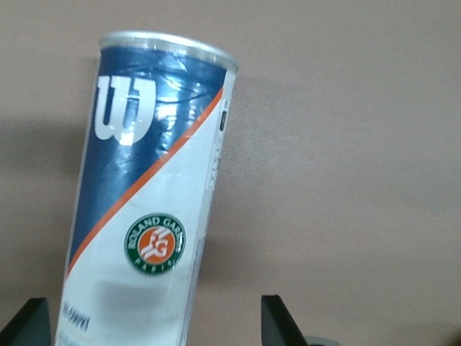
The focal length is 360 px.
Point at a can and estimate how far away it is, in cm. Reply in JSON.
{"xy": [163, 86], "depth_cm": 15.5}
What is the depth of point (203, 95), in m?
0.160
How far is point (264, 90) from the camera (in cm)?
23.7
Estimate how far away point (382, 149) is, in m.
0.242
